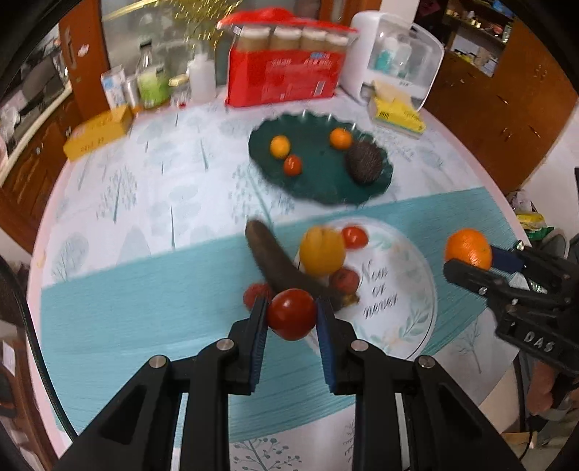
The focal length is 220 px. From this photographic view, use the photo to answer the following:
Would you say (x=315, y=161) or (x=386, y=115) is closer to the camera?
(x=315, y=161)

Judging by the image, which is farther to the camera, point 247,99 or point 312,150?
point 247,99

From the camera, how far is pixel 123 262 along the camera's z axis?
0.232m

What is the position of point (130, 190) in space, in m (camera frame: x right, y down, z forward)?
(-0.258, -0.077, 0.293)

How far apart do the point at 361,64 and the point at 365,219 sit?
434 mm

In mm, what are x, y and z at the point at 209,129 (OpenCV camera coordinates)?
(-157, -212, 388)

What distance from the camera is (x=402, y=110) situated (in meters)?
0.428

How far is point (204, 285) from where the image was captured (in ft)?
0.765

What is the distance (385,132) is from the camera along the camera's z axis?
455mm

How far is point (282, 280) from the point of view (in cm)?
21.6

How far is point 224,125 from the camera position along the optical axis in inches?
15.66

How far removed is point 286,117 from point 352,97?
0.300 m

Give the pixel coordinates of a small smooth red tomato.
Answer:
[291,313]

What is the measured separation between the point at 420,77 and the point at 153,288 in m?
0.774

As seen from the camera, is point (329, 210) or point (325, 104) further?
point (325, 104)

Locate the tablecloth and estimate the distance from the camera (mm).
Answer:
(143, 291), 218 mm

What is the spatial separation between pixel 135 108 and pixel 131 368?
57.4 cm

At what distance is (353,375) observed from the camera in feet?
0.201

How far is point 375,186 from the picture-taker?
1.064 ft
